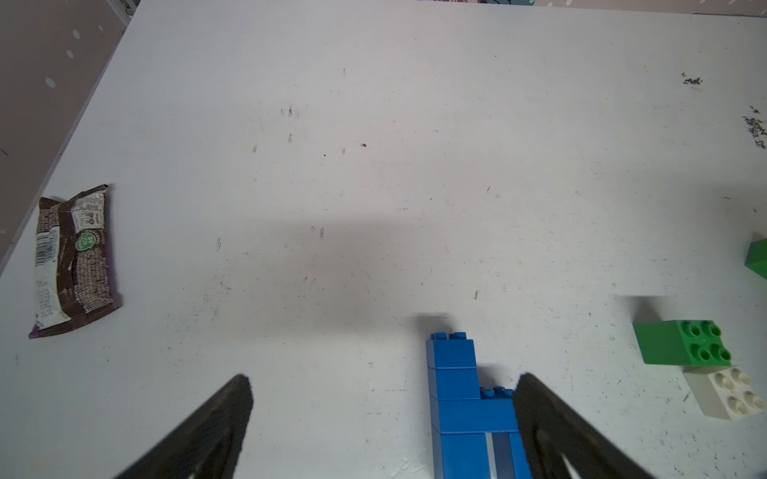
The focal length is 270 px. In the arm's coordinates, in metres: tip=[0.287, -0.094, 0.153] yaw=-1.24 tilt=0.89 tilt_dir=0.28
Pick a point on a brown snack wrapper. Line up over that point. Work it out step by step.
Brown snack wrapper: at (75, 258)
Where the gripper would land: (371, 371)
Offset right in the image ≈ -0.258 m
Offset up in the image ≈ 0.083 m
Image right, in the arm's axes = (cos(yaw), sin(yaw)) = (cos(-1.24), sin(-1.24)) = (0.325, -0.946)
Image up, in the arm's axes = (-sin(yaw), cos(yaw)) = (0.946, 0.325)
Move = offset right × image right + offset up × image up = -0.258 × (0.325, -0.946) + 0.083 × (0.946, 0.325) = (-0.005, 0.271) m
Target = tip + move = (0.287, -0.094) + (-0.005, 0.271) = (0.282, 0.177) m
Length of the move = √((-0.005)² + 0.271²) = 0.271 m
Already lined up (within 0.02 m)? 0.271 ≥ 0.02, so no
